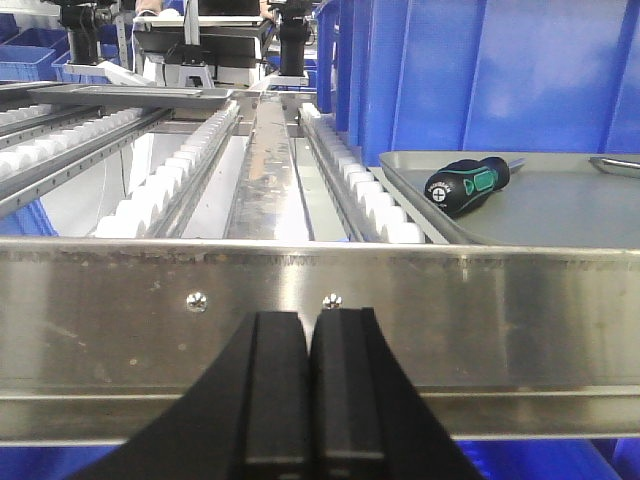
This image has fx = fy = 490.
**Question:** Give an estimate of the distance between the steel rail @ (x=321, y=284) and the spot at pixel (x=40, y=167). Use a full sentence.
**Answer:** The distance of the steel rail @ (x=321, y=284) from the spot at pixel (x=40, y=167) is about 38.9 centimetres.

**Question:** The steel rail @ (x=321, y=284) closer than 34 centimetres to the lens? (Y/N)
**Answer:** Y.

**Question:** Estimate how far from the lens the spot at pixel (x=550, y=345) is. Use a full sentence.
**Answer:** The camera sees the spot at pixel (x=550, y=345) at a depth of 21.4 centimetres.

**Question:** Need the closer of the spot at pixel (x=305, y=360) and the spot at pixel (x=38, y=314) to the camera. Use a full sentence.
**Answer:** Depth-wise, of the spot at pixel (x=305, y=360) and the spot at pixel (x=38, y=314), the nearer is the spot at pixel (x=305, y=360).

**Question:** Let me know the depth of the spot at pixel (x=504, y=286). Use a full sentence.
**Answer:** Seen from the camera, the spot at pixel (x=504, y=286) lies at a depth of 20.6 centimetres.

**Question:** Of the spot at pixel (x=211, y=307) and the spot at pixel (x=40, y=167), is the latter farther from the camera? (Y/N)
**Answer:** Y.

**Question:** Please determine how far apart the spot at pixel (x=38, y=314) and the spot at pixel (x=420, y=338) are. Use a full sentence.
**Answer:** The 3D distance between the spot at pixel (x=38, y=314) and the spot at pixel (x=420, y=338) comes to 15.4 centimetres.

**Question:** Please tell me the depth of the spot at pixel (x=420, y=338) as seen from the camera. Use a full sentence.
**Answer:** The camera is separated from the spot at pixel (x=420, y=338) by 20.8 centimetres.

